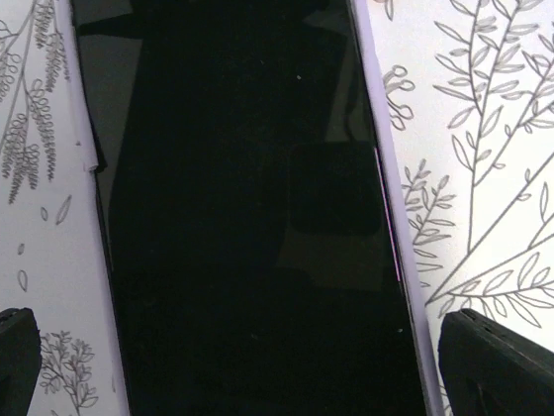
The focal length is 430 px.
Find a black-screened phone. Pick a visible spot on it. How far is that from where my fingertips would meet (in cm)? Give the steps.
Where the fingertips would meet: pixel (240, 332), depth ~ 9.5 cm
Black-screened phone: pixel (246, 188), depth ~ 11.1 cm
Forward = object depth - fingertip depth = 11.1 - 9.5 = 1.6 cm
Right of the fingertips ~ 0.2 cm
Down from the fingertips ~ -3.1 cm
Straight-line distance = sqrt(forward**2 + right**2 + down**2) = sqrt(1.6**2 + 0.2**2 + (-3.1)**2) = 3.5 cm
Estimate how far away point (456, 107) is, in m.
0.106
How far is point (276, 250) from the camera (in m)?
0.109
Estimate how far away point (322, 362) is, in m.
0.107
